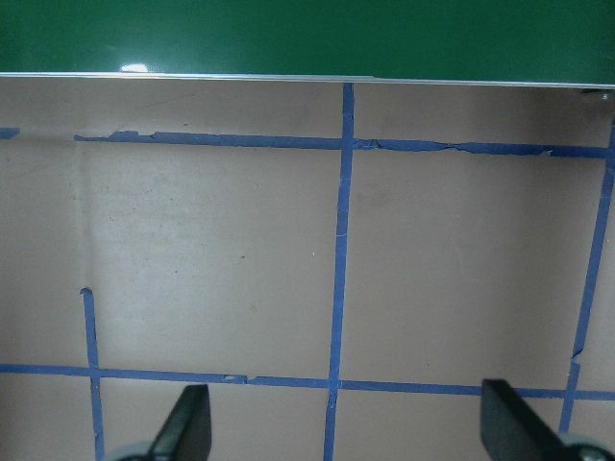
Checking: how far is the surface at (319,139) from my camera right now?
The camera is 40.5 cm from the surface at (319,139).
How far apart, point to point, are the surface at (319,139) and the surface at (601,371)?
Looks like 36.2 cm.
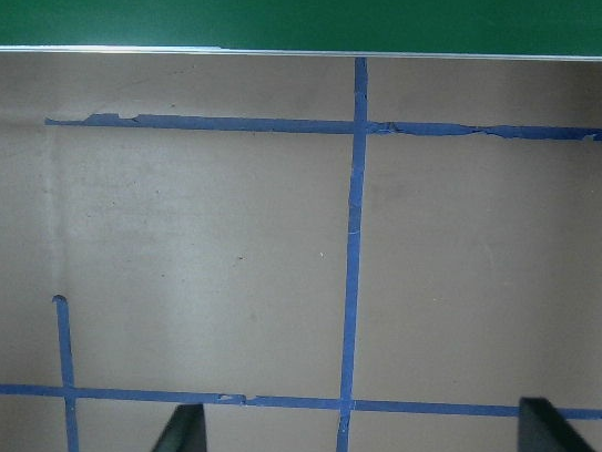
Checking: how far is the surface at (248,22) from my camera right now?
The camera is 32.4 cm from the surface at (248,22).
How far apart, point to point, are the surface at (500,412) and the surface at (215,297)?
Looks like 26.9 cm.
